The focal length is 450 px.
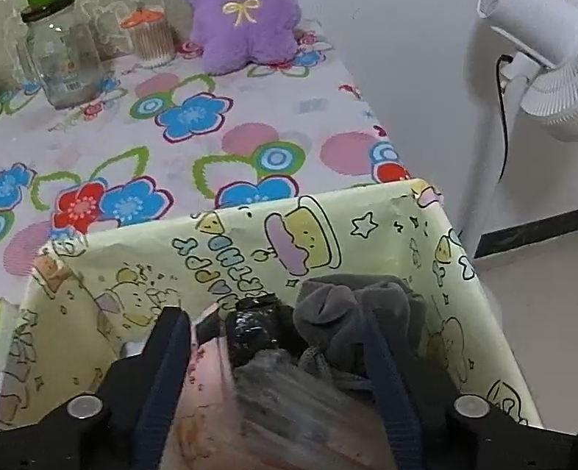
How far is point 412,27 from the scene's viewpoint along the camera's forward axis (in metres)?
0.674

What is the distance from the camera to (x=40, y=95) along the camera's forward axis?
572 mm

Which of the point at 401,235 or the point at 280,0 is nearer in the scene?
the point at 401,235

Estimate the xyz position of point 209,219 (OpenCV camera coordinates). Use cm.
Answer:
(-3.7, -0.7, 20.6)

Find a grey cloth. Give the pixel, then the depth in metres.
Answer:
[353,312], 0.179 metres

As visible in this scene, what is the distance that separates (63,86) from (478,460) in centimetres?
57.9

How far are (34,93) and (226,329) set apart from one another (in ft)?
1.887

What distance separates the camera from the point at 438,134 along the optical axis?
0.837m

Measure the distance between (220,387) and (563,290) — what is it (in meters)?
1.194

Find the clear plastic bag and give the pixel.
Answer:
(301,407)

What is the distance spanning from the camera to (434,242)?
19.1 cm

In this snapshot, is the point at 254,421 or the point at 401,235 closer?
the point at 254,421

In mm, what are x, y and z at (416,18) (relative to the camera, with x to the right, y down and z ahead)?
(212, -351, 663)

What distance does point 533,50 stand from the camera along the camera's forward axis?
1.793ft

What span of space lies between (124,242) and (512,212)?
3.590 ft

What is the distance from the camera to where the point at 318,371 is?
183 mm

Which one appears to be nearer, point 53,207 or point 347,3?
point 53,207

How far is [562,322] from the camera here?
101.9 cm

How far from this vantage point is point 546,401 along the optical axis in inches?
35.02
